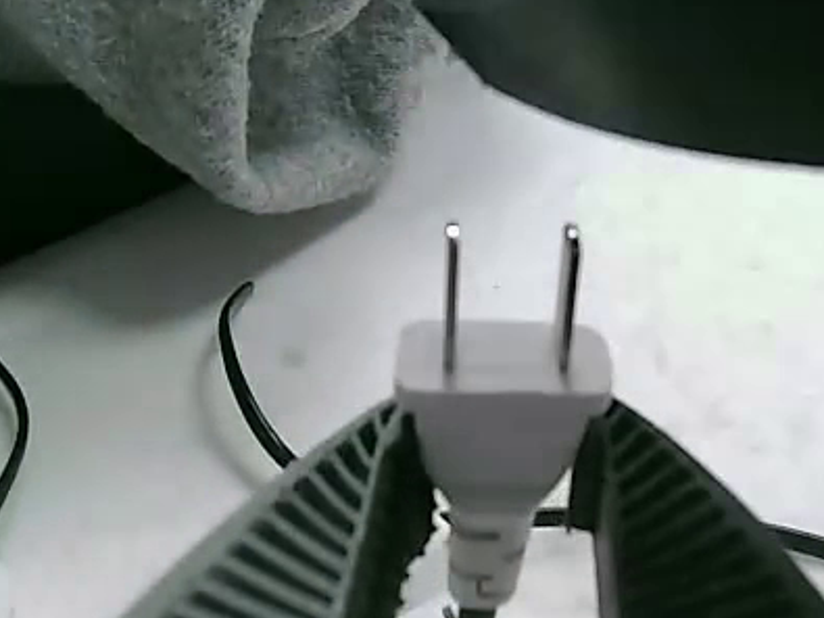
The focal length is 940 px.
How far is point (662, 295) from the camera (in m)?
0.32
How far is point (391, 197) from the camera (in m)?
0.39
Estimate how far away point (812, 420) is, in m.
0.27
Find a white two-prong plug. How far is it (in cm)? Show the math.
Pixel: (501, 364)
Edges: (414, 416), (595, 416)
Size in pixels = 595 − 414 = 181 px
Actual size ≈ 2.3 cm
Depth = focal length × actual size ÷ size in pixels = 940 × 2.3 ÷ 181 = 11.9 cm
